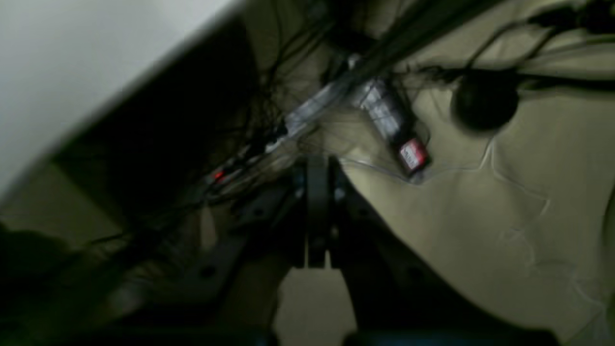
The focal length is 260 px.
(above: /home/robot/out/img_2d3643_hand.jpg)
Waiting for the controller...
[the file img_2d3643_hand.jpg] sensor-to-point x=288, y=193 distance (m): 0.091
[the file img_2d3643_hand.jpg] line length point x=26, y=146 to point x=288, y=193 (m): 0.172
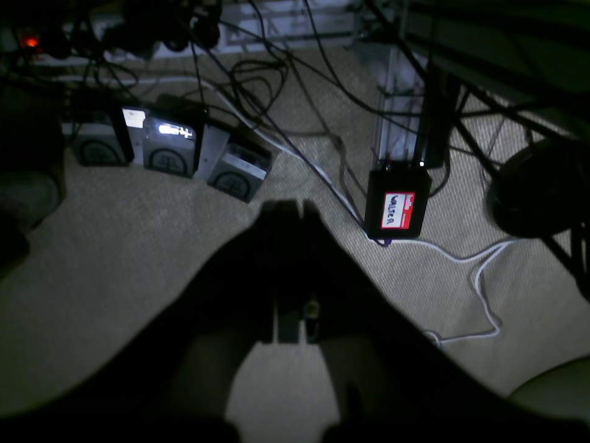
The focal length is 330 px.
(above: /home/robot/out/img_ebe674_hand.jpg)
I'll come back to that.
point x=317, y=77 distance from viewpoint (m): 0.561
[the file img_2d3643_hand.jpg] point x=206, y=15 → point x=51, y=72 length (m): 0.096
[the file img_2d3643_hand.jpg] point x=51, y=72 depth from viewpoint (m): 0.149
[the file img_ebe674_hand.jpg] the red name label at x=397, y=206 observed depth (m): 0.604
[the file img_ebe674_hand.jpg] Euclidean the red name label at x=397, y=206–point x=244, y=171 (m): 0.284
